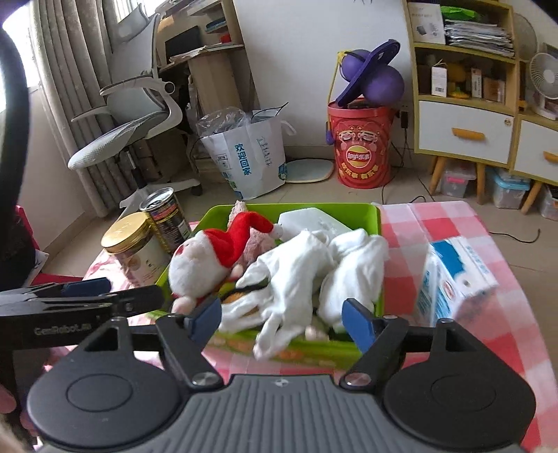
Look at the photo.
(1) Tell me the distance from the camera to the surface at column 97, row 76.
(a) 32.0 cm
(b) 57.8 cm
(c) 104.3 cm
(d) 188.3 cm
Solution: c
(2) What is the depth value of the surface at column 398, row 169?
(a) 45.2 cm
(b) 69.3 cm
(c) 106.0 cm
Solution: c
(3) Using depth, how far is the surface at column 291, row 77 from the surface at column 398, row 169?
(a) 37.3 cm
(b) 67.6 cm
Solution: b
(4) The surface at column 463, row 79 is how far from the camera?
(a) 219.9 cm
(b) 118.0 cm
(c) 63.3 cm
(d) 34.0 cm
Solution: c
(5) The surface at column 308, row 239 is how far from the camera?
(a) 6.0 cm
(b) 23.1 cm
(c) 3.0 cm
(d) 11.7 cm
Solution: b
